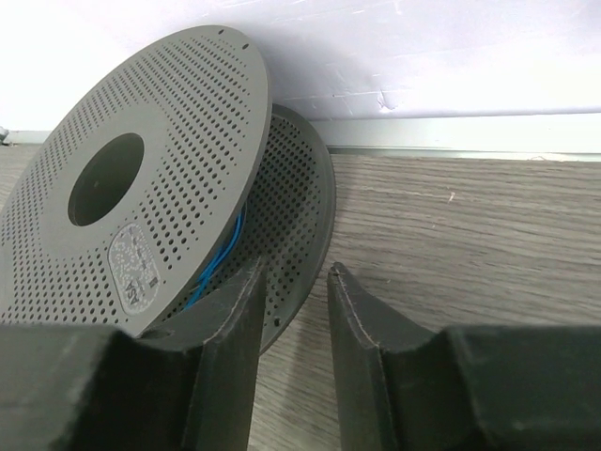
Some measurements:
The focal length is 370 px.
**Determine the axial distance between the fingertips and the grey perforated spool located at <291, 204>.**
Approximately 5.2 cm.

